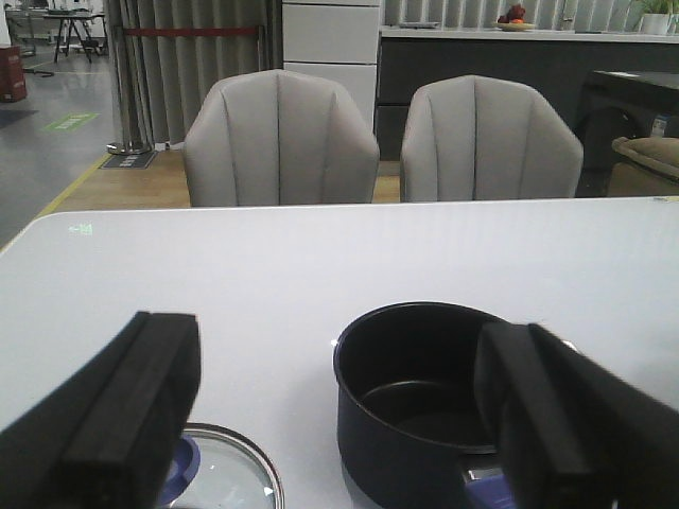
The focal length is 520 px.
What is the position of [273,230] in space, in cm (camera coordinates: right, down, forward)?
(-10.7, -0.1, 82.7)

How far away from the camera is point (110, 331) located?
57.2cm

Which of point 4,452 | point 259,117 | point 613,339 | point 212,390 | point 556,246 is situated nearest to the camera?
point 4,452

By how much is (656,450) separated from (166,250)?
2.433ft

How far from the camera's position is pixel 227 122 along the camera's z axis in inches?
50.62

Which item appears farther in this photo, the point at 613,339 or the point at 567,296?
the point at 567,296

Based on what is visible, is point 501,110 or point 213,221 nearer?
point 213,221

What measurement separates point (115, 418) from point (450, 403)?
17.36 inches

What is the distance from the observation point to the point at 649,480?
0.220ft

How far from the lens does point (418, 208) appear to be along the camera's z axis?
929 millimetres

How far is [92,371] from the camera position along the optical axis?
84 mm

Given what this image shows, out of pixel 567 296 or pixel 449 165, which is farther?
pixel 449 165

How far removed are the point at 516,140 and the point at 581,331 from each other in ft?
2.896

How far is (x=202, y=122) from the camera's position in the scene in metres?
1.239

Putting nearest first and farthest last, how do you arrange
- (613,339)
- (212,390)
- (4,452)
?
(4,452)
(212,390)
(613,339)

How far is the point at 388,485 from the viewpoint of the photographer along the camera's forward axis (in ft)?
1.181

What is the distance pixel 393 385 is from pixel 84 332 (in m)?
0.337

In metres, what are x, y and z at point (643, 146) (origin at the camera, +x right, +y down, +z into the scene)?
(0.990, -0.275, 1.716)

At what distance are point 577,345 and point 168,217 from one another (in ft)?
2.060

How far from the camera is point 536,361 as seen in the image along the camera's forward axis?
9.3 cm

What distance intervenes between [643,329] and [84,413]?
658 mm

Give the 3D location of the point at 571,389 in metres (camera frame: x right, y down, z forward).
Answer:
(0.037, 0.026, 0.084)

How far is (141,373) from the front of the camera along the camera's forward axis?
0.086m
